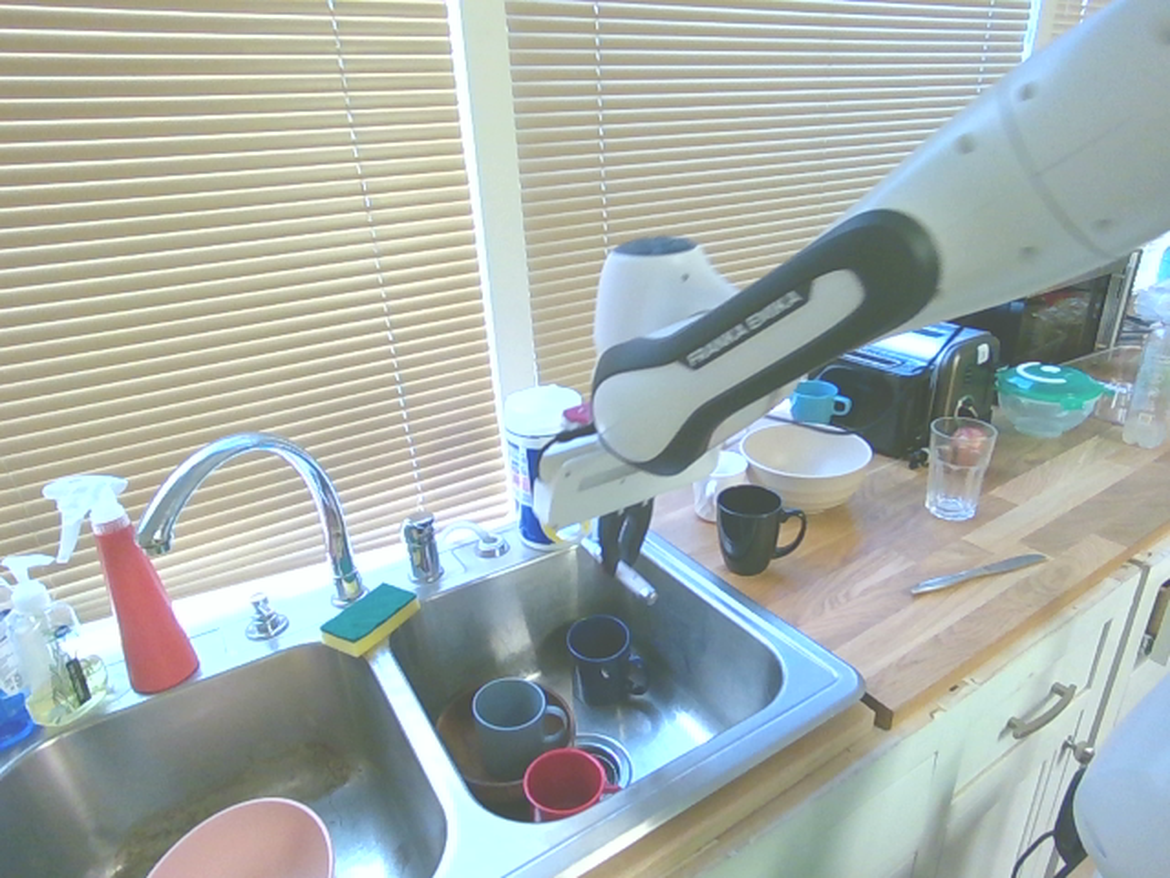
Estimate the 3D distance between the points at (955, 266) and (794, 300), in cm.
8.4
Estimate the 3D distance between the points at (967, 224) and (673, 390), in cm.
19.3
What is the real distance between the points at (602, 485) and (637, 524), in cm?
8.8
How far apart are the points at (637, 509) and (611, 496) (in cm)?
5.2
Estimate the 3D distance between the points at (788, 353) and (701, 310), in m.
0.152
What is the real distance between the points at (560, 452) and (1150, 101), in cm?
45.9
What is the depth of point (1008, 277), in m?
0.387
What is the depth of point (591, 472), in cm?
66.5
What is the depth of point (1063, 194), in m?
0.348
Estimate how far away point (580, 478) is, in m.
0.664
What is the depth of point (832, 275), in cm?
40.2
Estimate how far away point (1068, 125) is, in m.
0.336
